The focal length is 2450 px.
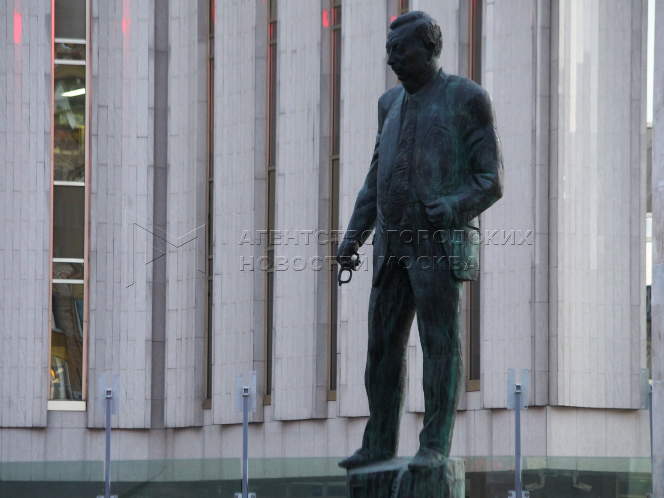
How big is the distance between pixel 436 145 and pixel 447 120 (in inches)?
7.1

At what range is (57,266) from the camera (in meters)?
61.2

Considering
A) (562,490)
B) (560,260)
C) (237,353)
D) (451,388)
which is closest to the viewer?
(451,388)

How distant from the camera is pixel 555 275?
49.8 m

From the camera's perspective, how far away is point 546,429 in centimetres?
4910

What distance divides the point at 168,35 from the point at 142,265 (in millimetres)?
6126

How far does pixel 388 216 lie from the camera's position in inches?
633

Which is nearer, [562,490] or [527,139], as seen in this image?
[562,490]

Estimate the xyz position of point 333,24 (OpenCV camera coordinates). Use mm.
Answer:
(35, -5344, 58375)

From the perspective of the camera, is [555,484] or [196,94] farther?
[196,94]

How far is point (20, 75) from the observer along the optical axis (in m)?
60.5

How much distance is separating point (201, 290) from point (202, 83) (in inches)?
210

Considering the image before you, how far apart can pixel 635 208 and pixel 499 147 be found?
35.8 meters

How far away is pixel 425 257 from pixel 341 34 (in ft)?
139

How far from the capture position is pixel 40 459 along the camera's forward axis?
2325 inches

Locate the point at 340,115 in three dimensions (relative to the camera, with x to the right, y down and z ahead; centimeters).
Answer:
(21, -308, 5672)

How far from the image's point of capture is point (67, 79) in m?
61.9

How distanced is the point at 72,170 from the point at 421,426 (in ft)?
48.7

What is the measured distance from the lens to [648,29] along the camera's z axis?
51.4m

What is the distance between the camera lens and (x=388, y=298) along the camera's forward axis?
52.7 feet

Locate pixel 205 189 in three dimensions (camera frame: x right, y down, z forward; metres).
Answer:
(-3.22, -1.51, 62.56)

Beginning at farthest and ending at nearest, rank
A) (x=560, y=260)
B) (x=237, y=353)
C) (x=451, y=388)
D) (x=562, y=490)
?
(x=237, y=353), (x=560, y=260), (x=562, y=490), (x=451, y=388)
